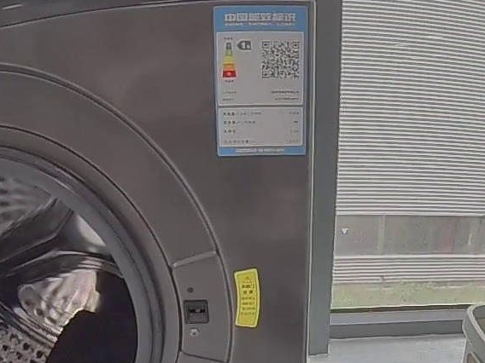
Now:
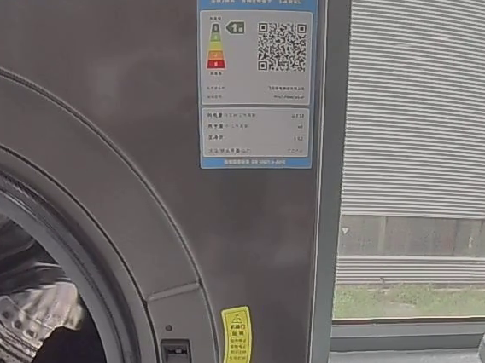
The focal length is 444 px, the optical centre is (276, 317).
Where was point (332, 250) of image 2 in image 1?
[329, 238]
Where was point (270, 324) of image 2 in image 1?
[272, 294]
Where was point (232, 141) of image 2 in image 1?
[243, 134]
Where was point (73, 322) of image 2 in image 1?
[93, 306]
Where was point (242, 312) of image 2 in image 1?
[252, 273]
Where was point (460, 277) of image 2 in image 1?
[452, 265]
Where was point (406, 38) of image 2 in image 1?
[394, 41]
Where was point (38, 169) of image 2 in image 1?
[83, 158]
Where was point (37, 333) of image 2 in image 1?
[58, 320]
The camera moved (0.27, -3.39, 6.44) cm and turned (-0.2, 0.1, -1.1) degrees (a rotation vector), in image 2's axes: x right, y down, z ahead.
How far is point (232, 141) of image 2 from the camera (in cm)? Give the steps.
Match in image 1: (243, 134)
Lens distortion: too large to triangulate
Depth by eye ~ 24.8 cm
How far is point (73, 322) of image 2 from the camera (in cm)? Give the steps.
Match in image 1: (93, 306)
Lens distortion: too large to triangulate
Depth by eye ~ 61.7 cm
